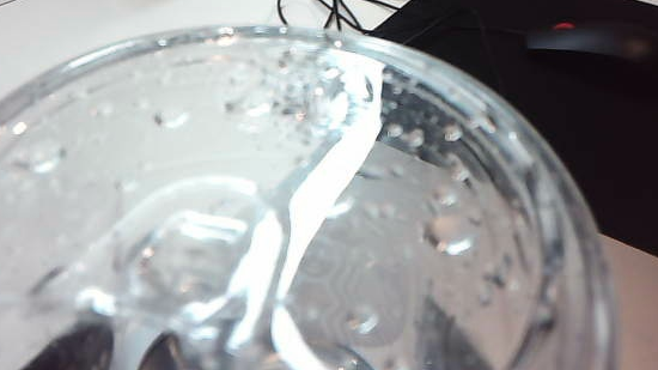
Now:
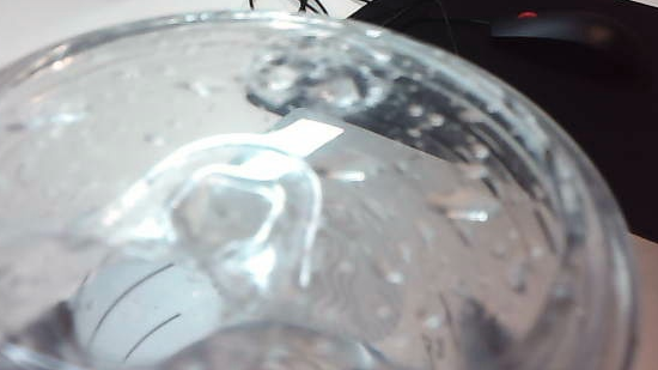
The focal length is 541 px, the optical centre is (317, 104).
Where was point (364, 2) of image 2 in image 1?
[393, 10]
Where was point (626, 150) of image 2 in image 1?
out of view
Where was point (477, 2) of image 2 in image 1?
[509, 10]
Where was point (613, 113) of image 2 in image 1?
[656, 133]
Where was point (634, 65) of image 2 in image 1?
out of view
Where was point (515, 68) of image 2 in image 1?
[553, 84]
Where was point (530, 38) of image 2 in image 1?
[568, 52]
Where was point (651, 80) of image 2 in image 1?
out of view
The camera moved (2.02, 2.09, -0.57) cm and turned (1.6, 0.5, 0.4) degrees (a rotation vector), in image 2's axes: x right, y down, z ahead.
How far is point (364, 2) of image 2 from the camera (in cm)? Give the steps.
In image 1: (393, 10)
Lens distortion: small
Corrected for the turn = (393, 10) rotated by (-1.6, -0.5, -0.4) degrees = (387, 25)
Parallax in x = 387 - 364 = 23 px
Pixels from centre = 387 - 317 = 70 px
Depth = (focal length * move right - pixels from centre * move ahead) / parallax = (541 * 2.02 - 70 * (-0.57)) / 23 = (1092.82 - (-39.9)) / 23 = 1132.72 / 23 = 49.2 cm
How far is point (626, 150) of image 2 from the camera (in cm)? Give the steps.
In image 1: out of view, so can't triangulate
Depth: about 31.3 cm
